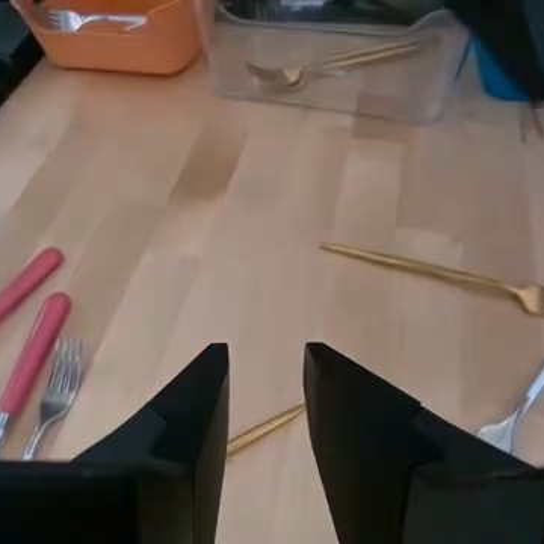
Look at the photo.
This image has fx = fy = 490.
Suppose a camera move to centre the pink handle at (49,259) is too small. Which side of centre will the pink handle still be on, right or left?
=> left
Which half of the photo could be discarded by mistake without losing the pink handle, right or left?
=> right
